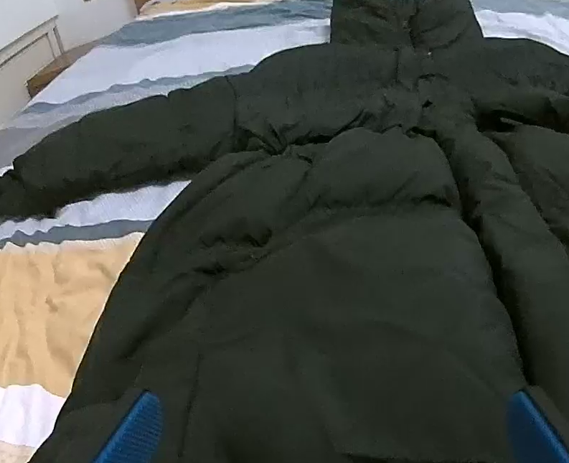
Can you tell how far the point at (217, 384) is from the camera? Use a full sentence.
Measured from the camera, the point at (217, 384) is 18.2 centimetres away.
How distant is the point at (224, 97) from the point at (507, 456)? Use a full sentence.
Measured point to point, the point at (507, 456) and the point at (224, 97) are 49.4 centimetres apart.
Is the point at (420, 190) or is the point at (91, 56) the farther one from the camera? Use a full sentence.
Comparing the point at (91, 56) and the point at (420, 190), the more distant object is the point at (91, 56).
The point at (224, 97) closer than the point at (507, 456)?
no
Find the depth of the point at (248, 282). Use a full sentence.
The point at (248, 282) appears at a camera distance of 22.7 centimetres.
